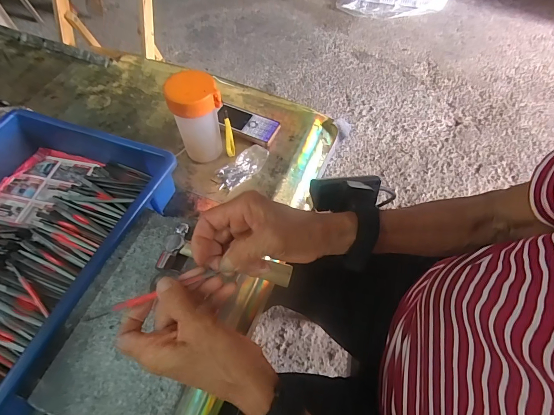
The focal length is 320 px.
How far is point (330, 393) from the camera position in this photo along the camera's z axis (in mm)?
430

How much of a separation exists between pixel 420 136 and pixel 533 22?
115.4 centimetres

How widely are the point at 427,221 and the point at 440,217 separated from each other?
14mm

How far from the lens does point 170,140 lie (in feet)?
1.826

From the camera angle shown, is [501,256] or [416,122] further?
[416,122]

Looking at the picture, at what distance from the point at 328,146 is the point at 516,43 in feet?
5.613

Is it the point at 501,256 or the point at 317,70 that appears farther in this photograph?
the point at 317,70

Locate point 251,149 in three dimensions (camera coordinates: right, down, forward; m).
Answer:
(-0.043, -0.098, 0.537)

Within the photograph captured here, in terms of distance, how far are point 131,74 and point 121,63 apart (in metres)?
0.038

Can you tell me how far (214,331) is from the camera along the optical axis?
0.722ft

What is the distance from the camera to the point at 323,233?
0.878 feet

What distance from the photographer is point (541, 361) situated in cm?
18.4

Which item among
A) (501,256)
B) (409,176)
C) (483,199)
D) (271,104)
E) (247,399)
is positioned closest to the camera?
(247,399)

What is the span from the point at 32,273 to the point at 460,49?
197.4cm

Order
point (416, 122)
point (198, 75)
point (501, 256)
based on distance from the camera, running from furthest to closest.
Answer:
point (416, 122) → point (198, 75) → point (501, 256)

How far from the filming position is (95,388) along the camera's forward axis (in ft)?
0.990

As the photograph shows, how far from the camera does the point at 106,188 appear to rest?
17.65 inches

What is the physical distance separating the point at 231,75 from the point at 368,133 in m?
0.693

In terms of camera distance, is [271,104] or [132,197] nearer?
[132,197]

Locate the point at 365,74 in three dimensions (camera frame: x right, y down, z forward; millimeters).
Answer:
(425, -640, 1542)

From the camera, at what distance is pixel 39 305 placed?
36.5cm

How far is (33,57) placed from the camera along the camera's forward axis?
0.668 metres

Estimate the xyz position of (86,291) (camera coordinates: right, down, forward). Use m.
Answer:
(-0.213, 0.094, 0.352)
